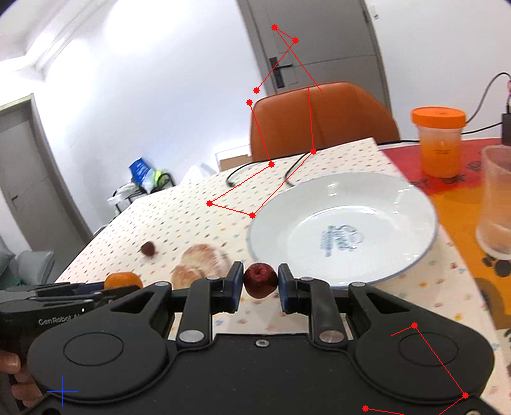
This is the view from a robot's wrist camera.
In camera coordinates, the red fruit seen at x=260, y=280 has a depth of 12.1 centimeters.
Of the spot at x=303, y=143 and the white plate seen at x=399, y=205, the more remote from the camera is the spot at x=303, y=143.
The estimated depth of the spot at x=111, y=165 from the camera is 200.0 centimeters.
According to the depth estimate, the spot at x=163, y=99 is 163.7 centimeters from the camera.
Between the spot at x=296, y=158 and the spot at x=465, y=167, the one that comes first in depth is the spot at x=465, y=167.
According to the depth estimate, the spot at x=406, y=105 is 117.2 centimeters from the camera.
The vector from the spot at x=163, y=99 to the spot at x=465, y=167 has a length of 194.5 centimeters.
